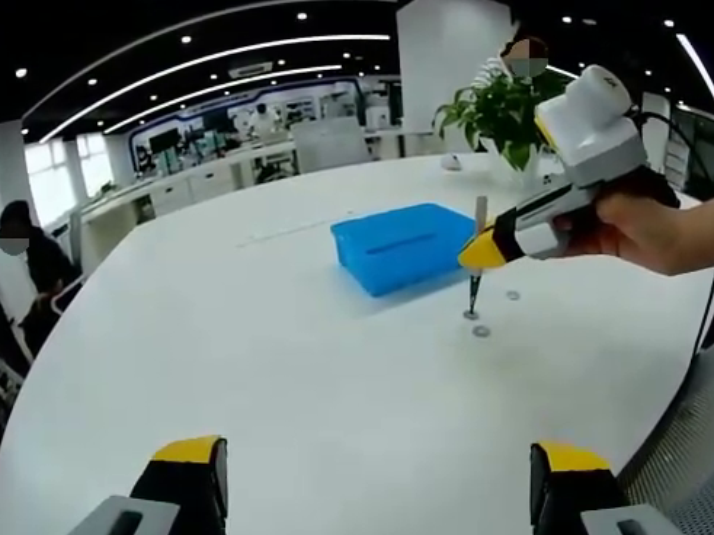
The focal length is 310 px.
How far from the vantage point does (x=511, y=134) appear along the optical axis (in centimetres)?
61.3

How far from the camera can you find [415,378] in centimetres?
23.3

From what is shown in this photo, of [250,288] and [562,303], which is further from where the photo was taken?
[250,288]

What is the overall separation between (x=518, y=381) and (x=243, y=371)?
24.4 centimetres

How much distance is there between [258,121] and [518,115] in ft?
16.463

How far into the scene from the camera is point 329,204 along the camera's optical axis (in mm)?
692

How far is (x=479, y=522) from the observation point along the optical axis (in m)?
0.122

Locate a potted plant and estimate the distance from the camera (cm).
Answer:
[495,114], 62.5 cm

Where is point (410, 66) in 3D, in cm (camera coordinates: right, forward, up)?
(55.8, 294.1, 233.2)

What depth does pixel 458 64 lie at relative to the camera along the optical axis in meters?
2.406

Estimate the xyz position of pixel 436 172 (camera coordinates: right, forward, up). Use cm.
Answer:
(24.4, 90.2, 30.0)

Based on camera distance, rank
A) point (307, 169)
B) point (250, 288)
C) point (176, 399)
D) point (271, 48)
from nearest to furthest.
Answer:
point (176, 399) → point (250, 288) → point (307, 169) → point (271, 48)

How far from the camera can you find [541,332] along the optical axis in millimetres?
255

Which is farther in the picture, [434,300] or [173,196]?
[173,196]

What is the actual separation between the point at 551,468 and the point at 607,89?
0.664 ft

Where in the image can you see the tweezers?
[474,288]

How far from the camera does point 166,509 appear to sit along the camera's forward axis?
0.048 m

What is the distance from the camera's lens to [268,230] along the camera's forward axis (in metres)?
0.590

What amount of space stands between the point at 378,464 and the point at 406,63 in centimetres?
381.4
